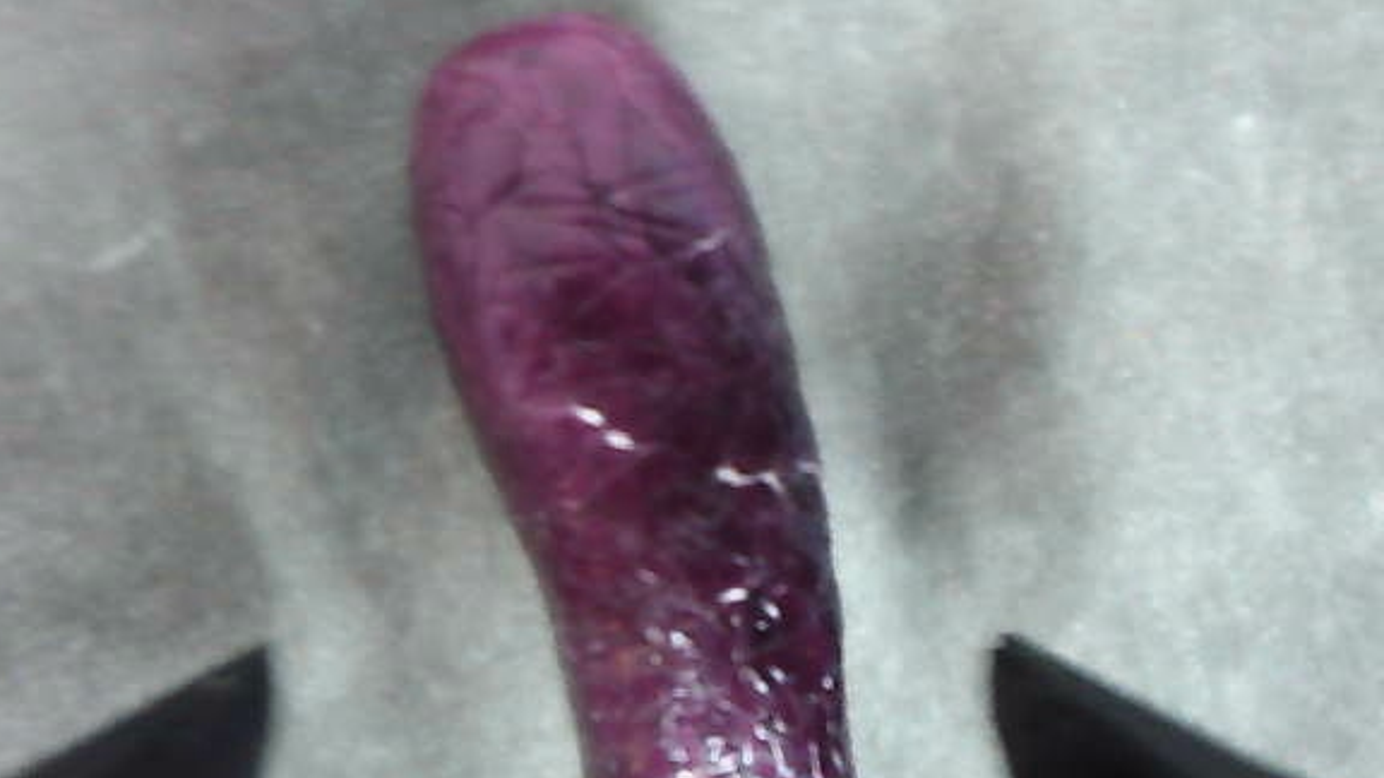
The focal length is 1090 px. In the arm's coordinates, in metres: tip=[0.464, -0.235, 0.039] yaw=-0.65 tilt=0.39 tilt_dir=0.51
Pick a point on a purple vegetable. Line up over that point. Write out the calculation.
Purple vegetable: pixel (666, 527)
Going straight down, the gripper lands at: (632, 675)
Gap right in the picture ≈ 0.001 m
Gap up in the picture ≈ 0.020 m
Picture right, in the arm's axes = (cos(yaw), sin(yaw)) = (cos(-0.65), sin(-0.65)) = (0.796, -0.605)
Picture up, in the arm's axes = (-sin(yaw), cos(yaw)) = (0.605, 0.796)
Move = gap right × picture right + gap up × picture up = 0.001 × (0.796, -0.605) + 0.020 × (0.605, 0.796) = (0.013, 0.015) m
Goal = tip + move = (0.464, -0.235) + (0.013, 0.015) = (0.477, -0.220) m
Distance to move = √(0.013² + 0.015²) = 0.01985 m
Lined up before the move (within 0.02 m)? 0.01985 < 0.02, so yes
